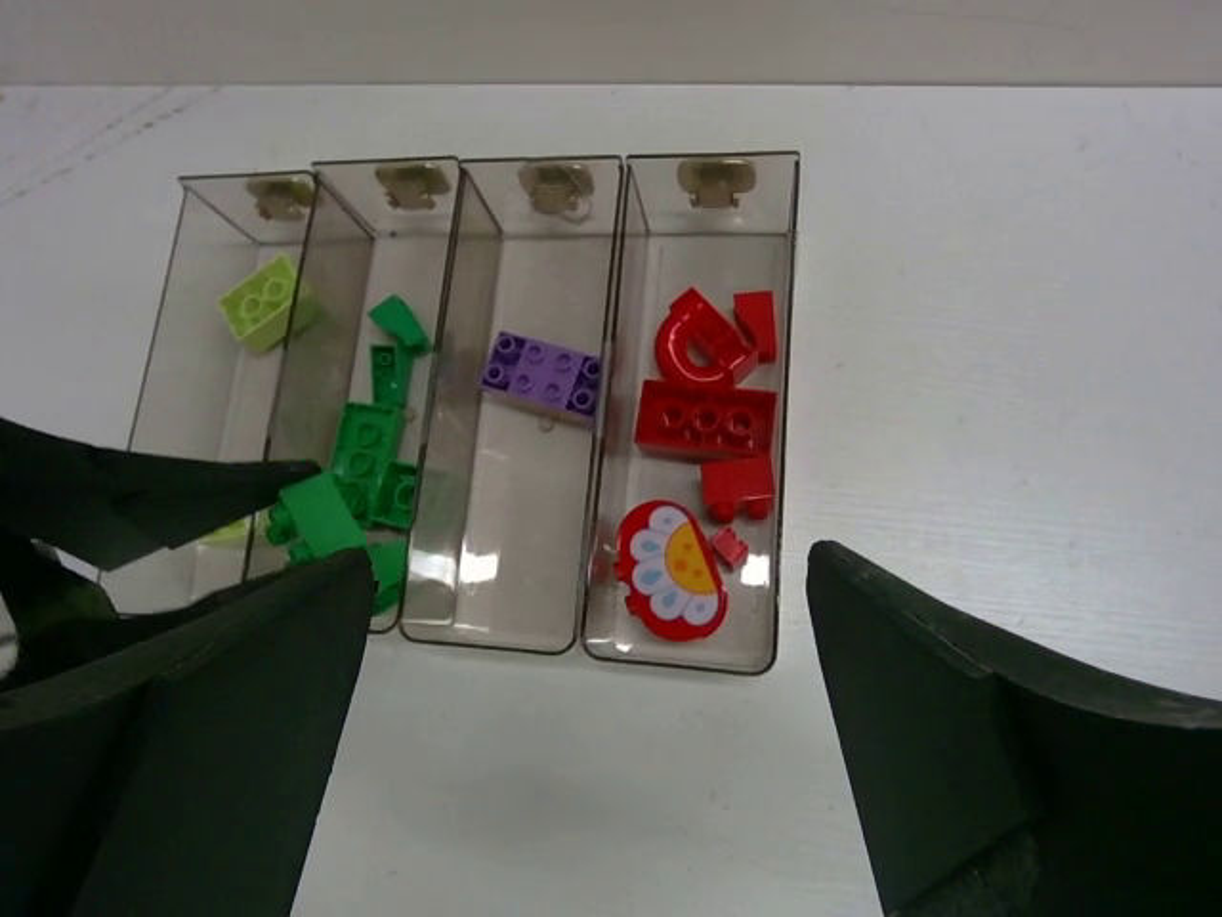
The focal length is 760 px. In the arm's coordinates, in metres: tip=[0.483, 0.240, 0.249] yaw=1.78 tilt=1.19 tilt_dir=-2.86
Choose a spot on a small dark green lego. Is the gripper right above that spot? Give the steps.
Small dark green lego: pixel (396, 491)
Going straight down, the gripper lands at: (681, 638)
Error right in the image ~ -0.144 m
Error up in the image ~ 0.078 m
Image right, in the arm's axes = (cos(yaw), sin(yaw)) = (cos(1.78), sin(1.78)) = (-0.208, 0.978)
Image up, in the arm's axes = (-sin(yaw), cos(yaw)) = (-0.978, -0.208)
Move = error right * image right + error up * image up = -0.144 * (-0.208, 0.978) + 0.078 * (-0.978, -0.208) = (-0.046, -0.157) m
Target = tip + move = (0.483, 0.240) + (-0.046, -0.157) = (0.437, 0.083) m
Distance to move = sqrt((-0.046)**2 + (-0.157)**2) = 0.164 m
Lined up (within 0.02 m)? 0.164 >= 0.02, so no
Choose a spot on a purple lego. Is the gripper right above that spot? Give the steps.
Purple lego: pixel (548, 377)
Going straight down, the gripper lands at: (681, 638)
Error right in the image ~ -0.062 m
Error up in the image ~ 0.129 m
Image right, in the arm's axes = (cos(yaw), sin(yaw)) = (cos(1.78), sin(1.78)) = (-0.208, 0.978)
Image up, in the arm's axes = (-sin(yaw), cos(yaw)) = (-0.978, -0.208)
Move = error right * image right + error up * image up = -0.062 * (-0.208, 0.978) + 0.129 * (-0.978, -0.208) = (-0.113, -0.087) m
Target = tip + move = (0.483, 0.240) + (-0.113, -0.087) = (0.370, 0.153) m
Distance to move = sqrt((-0.113)**2 + (-0.087)**2) = 0.143 m
Lined up (within 0.02 m)? 0.143 >= 0.02, so no
